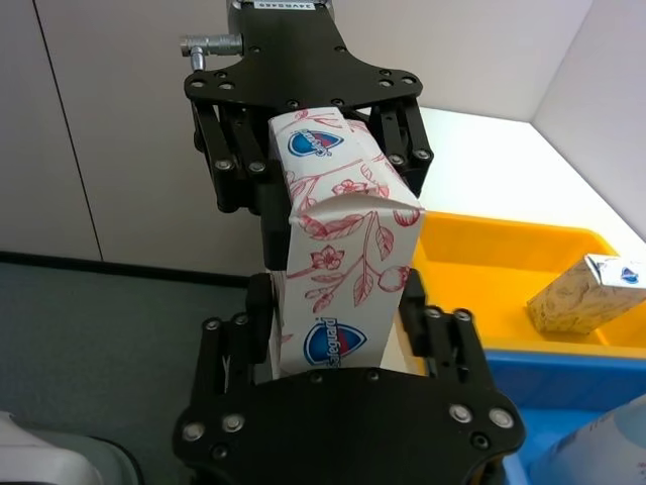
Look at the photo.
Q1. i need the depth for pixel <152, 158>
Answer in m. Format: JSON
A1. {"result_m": 0.96}

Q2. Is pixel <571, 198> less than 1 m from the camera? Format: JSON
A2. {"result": true}

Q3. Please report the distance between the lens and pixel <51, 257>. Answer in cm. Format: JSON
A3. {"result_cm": 120}

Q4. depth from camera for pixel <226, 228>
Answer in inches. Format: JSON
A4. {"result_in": 44}

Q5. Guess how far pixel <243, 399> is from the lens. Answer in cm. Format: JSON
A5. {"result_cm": 12}

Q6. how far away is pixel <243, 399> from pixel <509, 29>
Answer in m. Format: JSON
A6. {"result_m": 0.88}

